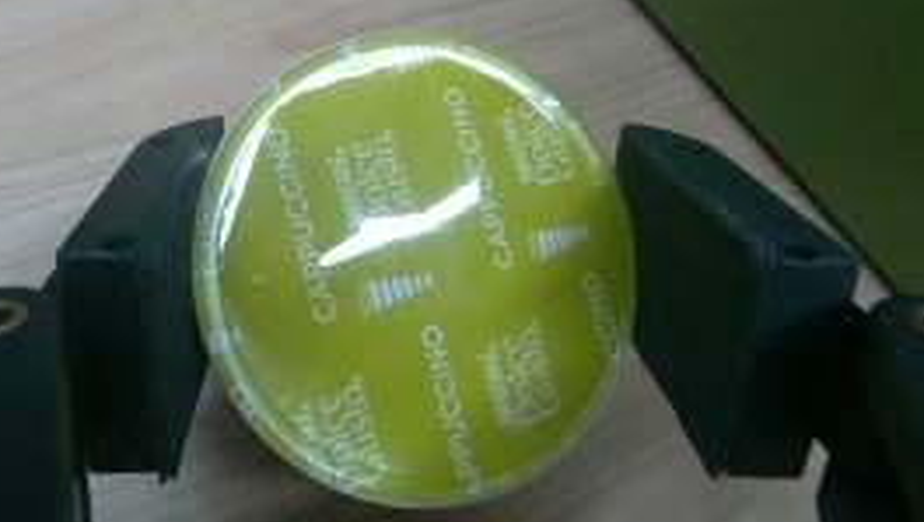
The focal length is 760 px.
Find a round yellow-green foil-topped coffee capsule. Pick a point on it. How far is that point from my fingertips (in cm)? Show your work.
Where the fingertips would meet: pixel (415, 208), depth ≈ 11.4 cm
Round yellow-green foil-topped coffee capsule: pixel (414, 239), depth ≈ 8.7 cm
Forward = object depth − fingertip depth = 8.7 − 11.4 = -2.7 cm
Right of the fingertips ≈ -0.2 cm
Down from the fingertips ≈ 0.2 cm
Distance = √(forward² + right² + down²) = √((-2.7)² + (-0.2)² + 0.2²) = 2.7 cm
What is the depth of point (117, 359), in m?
0.07
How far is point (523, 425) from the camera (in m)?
0.08
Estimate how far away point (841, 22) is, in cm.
11.2
